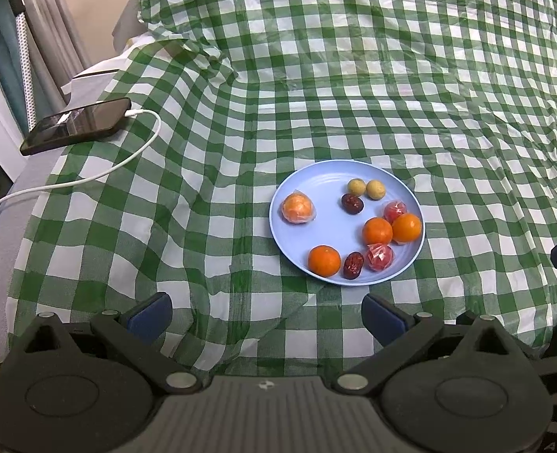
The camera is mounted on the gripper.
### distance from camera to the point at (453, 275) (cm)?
30.6 centimetres

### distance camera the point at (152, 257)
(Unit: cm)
26.5 centimetres

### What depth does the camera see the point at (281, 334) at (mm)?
287 millimetres

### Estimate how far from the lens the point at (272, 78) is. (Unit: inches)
22.7 inches

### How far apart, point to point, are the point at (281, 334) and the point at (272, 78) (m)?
0.519 metres

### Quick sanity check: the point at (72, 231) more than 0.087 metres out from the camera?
yes

